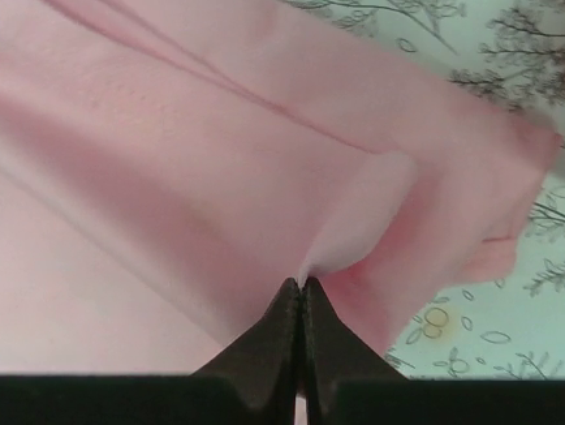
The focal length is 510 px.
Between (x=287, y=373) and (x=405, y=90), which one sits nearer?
(x=287, y=373)

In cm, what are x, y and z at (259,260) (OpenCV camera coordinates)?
(-0.9, 1.8, 19.6)

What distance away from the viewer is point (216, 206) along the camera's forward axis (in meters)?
0.20

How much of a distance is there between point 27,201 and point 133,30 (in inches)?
3.38

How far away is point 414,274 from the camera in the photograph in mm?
183

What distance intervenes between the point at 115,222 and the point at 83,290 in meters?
0.04

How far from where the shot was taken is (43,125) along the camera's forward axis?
19.8 cm

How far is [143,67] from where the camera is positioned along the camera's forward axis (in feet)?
0.61

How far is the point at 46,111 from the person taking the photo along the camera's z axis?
196 mm

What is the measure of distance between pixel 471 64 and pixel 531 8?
0.078ft

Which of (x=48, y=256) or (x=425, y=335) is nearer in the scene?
(x=425, y=335)

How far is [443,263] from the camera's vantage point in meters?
0.18

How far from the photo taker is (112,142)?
0.20 m

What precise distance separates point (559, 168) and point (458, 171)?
0.114ft

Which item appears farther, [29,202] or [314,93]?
[29,202]

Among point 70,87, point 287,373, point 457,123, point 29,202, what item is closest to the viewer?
point 287,373

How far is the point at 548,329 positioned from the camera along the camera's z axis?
18.9 centimetres

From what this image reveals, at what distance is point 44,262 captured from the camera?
224 mm

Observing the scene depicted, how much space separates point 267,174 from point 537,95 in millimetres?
95

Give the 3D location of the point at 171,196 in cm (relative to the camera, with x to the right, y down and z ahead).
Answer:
(-4.2, -0.6, 19.8)

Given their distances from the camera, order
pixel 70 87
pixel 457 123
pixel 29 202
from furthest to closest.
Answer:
pixel 29 202 > pixel 70 87 > pixel 457 123

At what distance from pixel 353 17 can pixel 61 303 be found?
6.73 inches

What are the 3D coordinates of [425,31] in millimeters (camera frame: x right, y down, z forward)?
(46, -58, 164)
